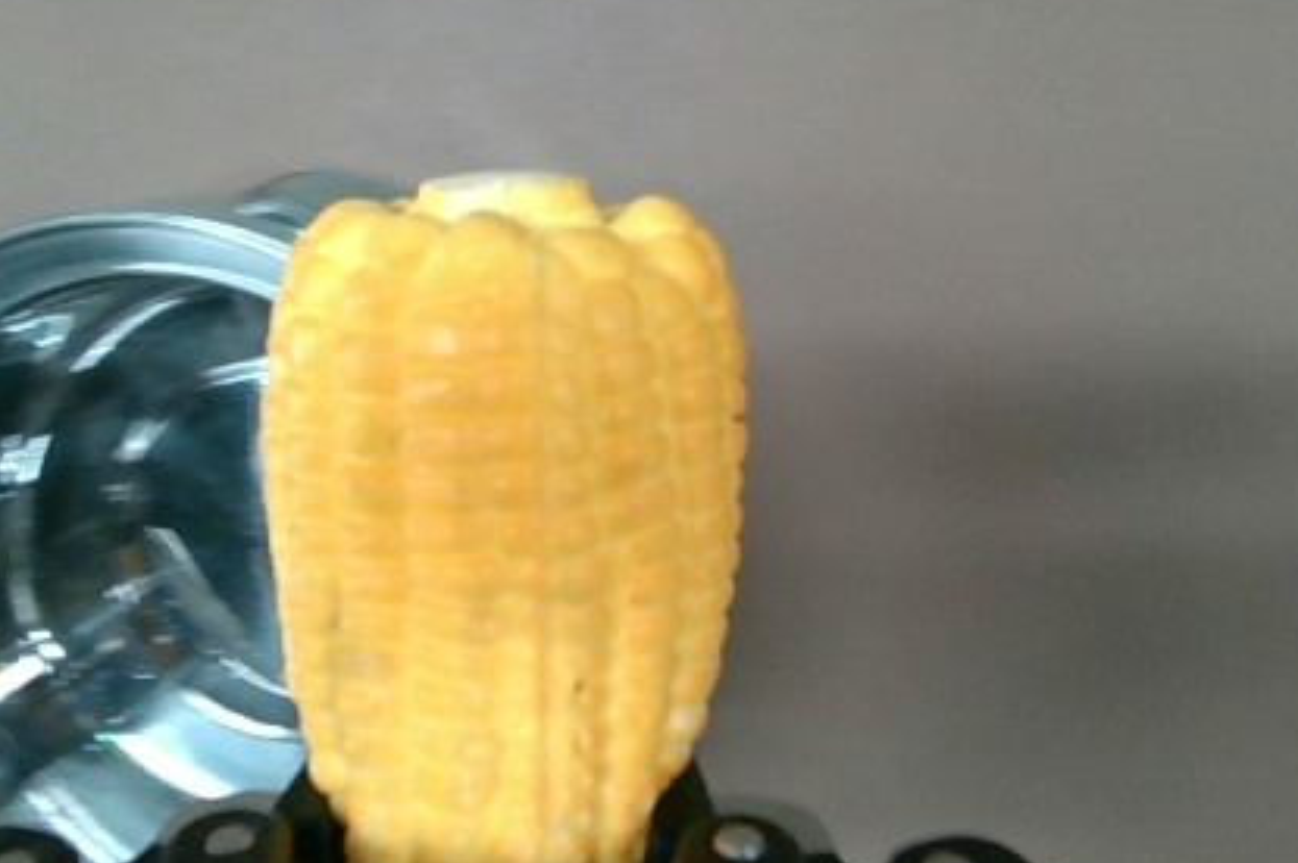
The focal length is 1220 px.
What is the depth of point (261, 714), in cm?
41.0
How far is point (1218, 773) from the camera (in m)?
0.411
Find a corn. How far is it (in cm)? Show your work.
Position in the image: (508, 389)
Edges: (283, 614), (727, 614)
Apparent span = 727 - 283 = 444 px
Real span ≈ 4.6 cm
Depth = focal length * real span / apparent span = 1220 * 4.6 / 444 = 12.6 cm
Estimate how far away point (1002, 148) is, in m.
0.402
